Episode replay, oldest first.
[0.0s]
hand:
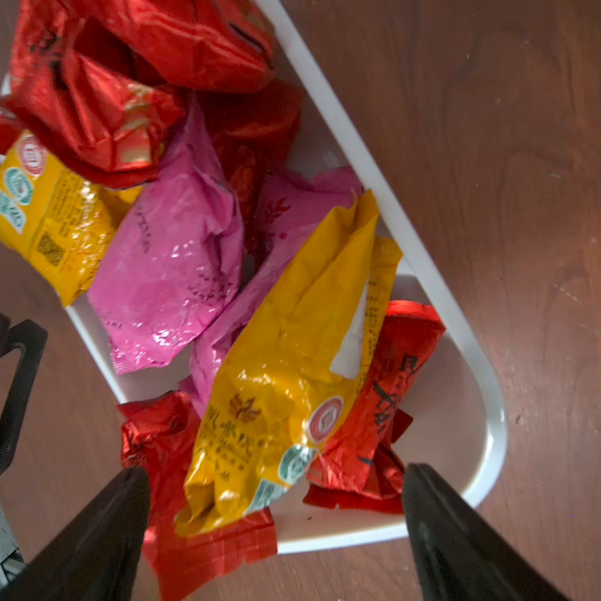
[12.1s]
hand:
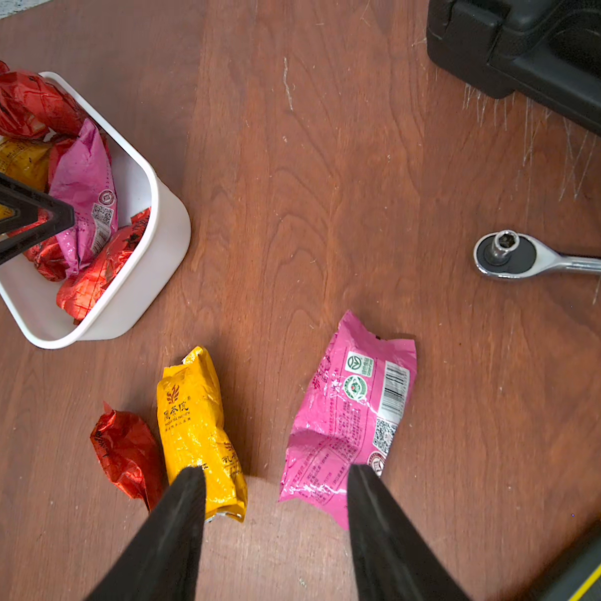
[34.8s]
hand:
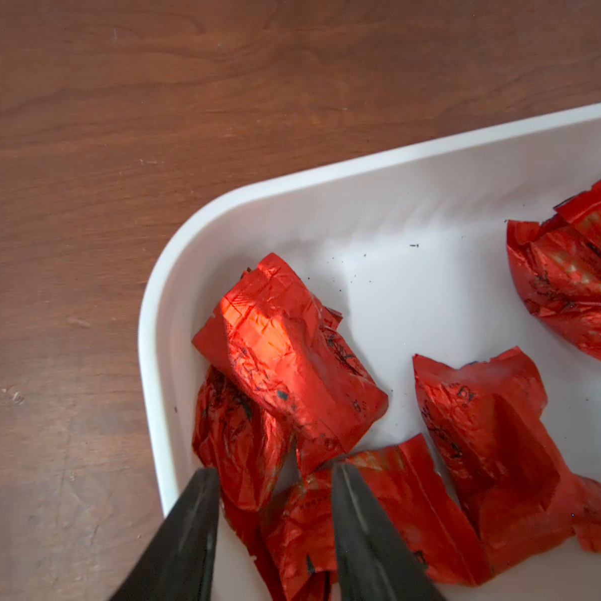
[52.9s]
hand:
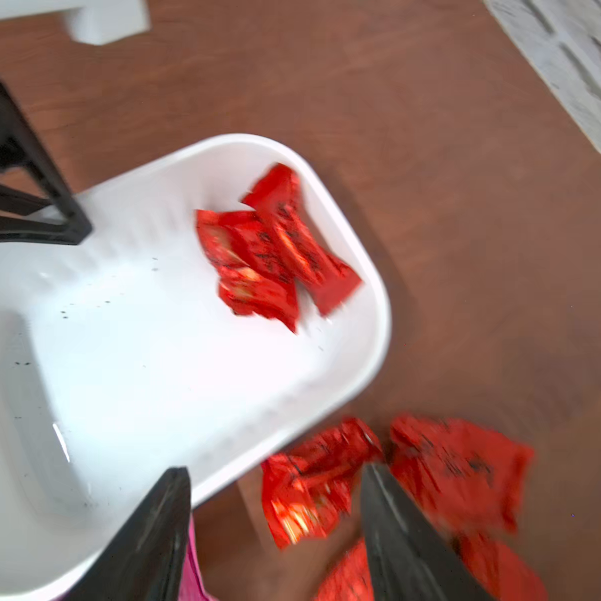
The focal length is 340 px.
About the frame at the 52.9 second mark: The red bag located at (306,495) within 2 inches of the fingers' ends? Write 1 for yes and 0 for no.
0
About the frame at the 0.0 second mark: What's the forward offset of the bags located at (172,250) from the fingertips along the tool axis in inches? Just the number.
2.0
